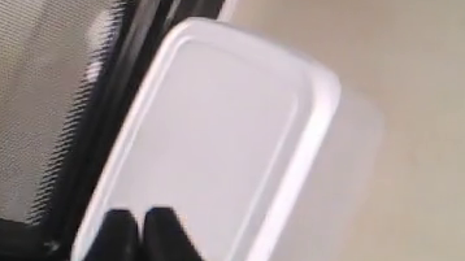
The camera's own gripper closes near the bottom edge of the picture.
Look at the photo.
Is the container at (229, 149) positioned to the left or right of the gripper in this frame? right
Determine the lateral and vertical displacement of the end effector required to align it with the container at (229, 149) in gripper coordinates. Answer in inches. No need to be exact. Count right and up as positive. (2, -3)
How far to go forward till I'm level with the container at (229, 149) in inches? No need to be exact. 8
